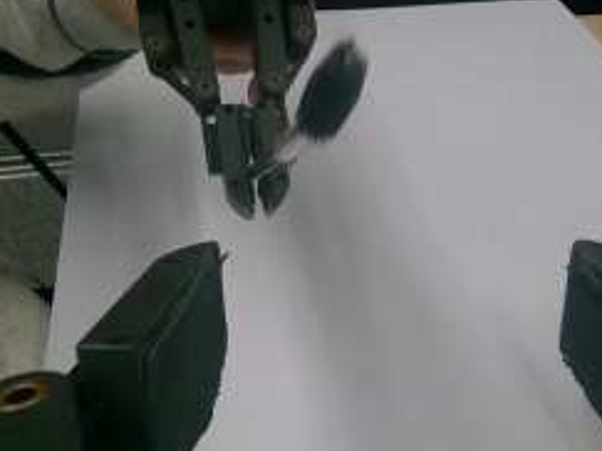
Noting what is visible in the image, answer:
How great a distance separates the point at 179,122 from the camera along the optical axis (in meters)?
0.431

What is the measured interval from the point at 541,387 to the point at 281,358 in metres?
0.143

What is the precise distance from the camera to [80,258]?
0.340 m

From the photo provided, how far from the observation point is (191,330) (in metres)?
0.080

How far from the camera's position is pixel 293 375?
0.286m

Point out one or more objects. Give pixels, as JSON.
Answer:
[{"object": "brush", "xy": [330, 87]}]

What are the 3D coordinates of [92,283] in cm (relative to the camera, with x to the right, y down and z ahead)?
(-12.2, 3.5, 32.7)

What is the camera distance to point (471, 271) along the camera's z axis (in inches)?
13.14

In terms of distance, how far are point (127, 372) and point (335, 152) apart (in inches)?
14.01

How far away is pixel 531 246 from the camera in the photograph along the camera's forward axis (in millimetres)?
348

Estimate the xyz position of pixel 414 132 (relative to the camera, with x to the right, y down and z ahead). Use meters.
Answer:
(0.092, -0.074, 0.429)

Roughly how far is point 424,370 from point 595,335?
0.217 m

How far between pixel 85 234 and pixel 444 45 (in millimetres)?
371

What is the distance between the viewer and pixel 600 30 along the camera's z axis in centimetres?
59.3

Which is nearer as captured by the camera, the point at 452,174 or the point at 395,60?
the point at 452,174

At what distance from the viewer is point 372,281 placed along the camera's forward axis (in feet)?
1.079

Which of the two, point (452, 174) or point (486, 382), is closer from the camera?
point (486, 382)

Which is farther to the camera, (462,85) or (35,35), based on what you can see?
(462,85)
